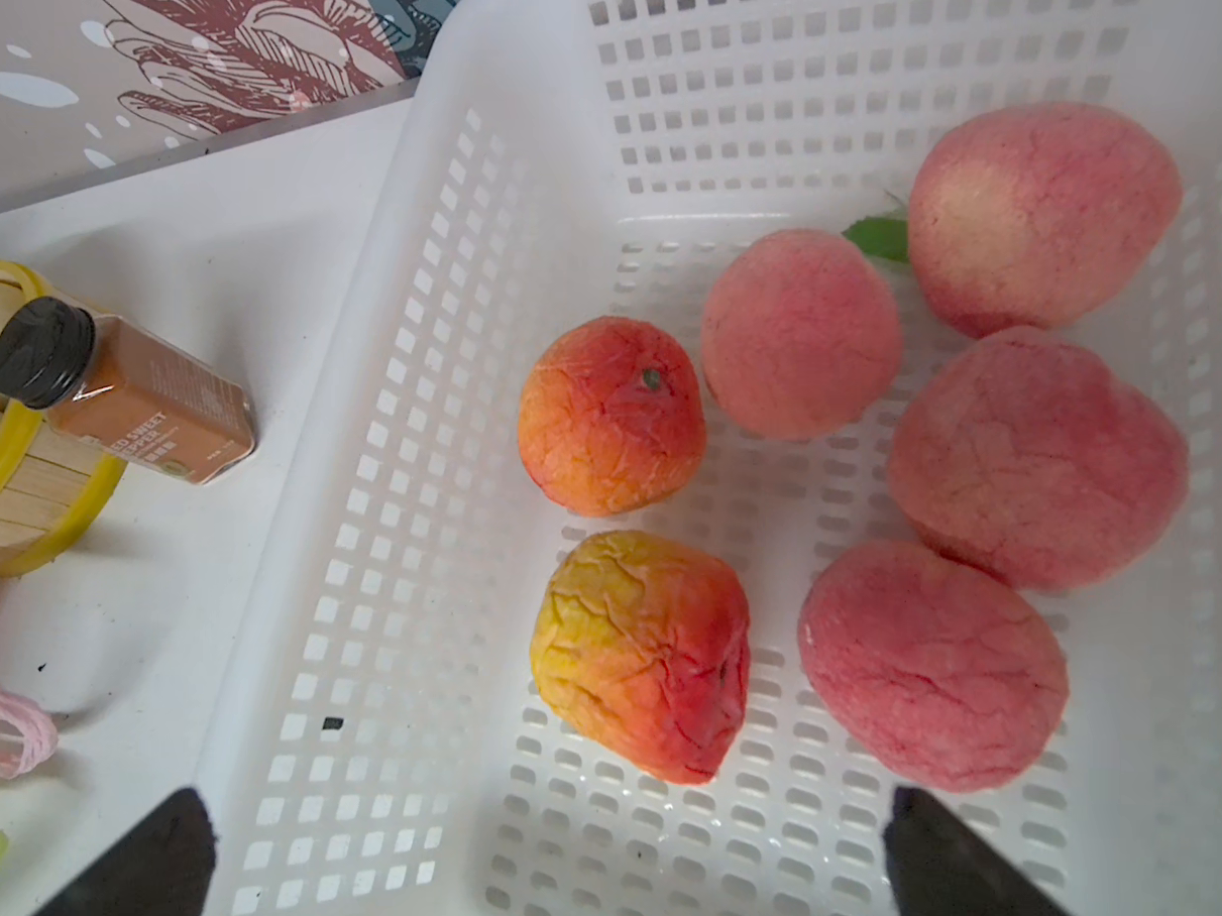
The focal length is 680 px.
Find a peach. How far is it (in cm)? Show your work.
Position in the image: (643, 615)
Opposite edges: (540, 613), (747, 689)
Size in pixels = sqrt((747 - 540)**2 + (689 - 613)**2) = 221 px
Physical size ~ 6.7 cm
Distance from the camera = focal length * physical size / size in pixels = 680 * 6.7 / 221 = 20.6 cm
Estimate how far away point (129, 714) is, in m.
0.33
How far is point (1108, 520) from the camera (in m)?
0.17
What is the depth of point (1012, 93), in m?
0.22
